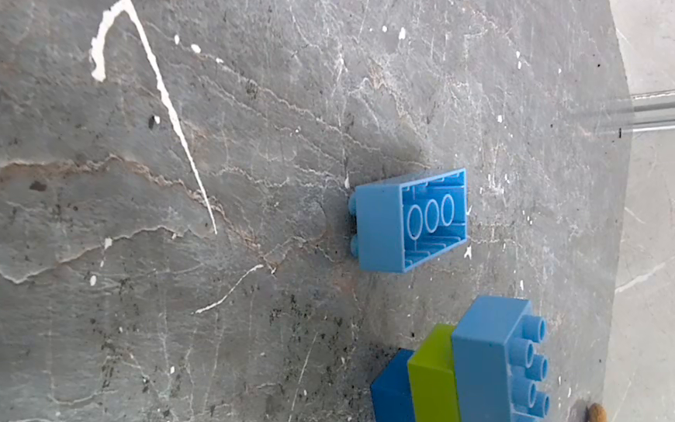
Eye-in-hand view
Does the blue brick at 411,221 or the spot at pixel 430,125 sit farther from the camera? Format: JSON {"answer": "spot at pixel 430,125"}
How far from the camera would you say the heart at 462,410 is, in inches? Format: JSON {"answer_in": 8.6}
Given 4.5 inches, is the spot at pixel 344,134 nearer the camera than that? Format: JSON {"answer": false}
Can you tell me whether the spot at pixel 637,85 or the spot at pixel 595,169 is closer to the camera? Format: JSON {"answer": "spot at pixel 595,169"}
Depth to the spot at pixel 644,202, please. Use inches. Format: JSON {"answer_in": 33.3}
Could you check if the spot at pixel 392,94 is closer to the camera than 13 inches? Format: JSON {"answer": true}
